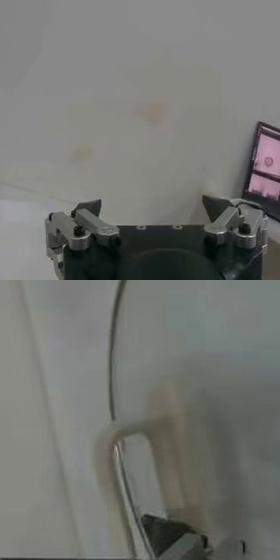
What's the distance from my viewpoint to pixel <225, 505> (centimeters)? It's about 26.4 centimetres away.
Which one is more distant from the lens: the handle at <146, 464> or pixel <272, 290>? The handle at <146, 464>, it's more distant.
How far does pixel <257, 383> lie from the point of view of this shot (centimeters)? Estimated at 21.5 centimetres.
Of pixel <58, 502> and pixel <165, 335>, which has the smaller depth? I'd say pixel <165, 335>.
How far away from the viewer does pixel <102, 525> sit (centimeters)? That's 50.0 centimetres.
